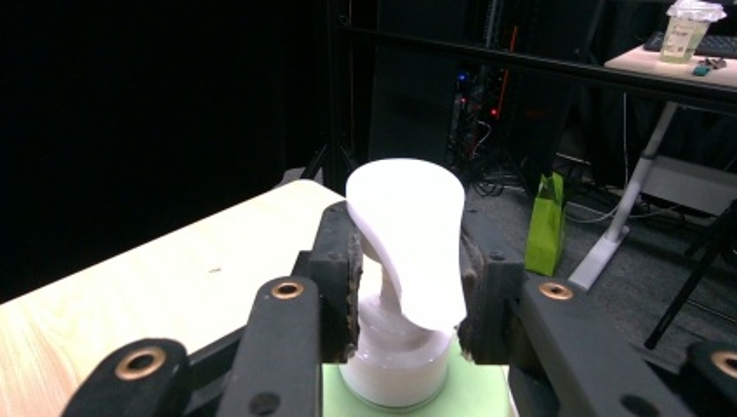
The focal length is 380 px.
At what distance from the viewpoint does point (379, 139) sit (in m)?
1.682

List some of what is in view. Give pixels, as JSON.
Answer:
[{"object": "white collar", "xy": [395, 369]}, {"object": "pump", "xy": [409, 252]}]

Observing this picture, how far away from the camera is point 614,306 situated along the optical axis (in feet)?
3.990

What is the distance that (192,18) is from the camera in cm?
105.4

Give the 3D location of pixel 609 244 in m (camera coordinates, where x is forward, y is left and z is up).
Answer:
(1.441, -0.927, -0.139)

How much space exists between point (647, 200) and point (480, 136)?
77.7 centimetres

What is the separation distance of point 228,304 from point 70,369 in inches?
5.48

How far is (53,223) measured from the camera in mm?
1003

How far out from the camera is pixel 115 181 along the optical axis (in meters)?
1.077

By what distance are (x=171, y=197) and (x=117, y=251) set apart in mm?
226

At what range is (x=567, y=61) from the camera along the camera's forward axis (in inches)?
33.99

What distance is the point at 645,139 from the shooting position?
1.526m

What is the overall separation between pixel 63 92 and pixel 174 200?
42.9 centimetres

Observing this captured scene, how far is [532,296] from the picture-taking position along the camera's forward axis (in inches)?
2.72

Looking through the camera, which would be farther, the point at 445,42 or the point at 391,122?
the point at 391,122

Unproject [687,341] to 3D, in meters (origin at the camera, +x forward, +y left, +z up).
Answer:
(1.108, -0.944, -0.395)

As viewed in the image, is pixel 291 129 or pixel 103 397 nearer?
pixel 103 397

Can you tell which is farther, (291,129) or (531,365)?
(291,129)
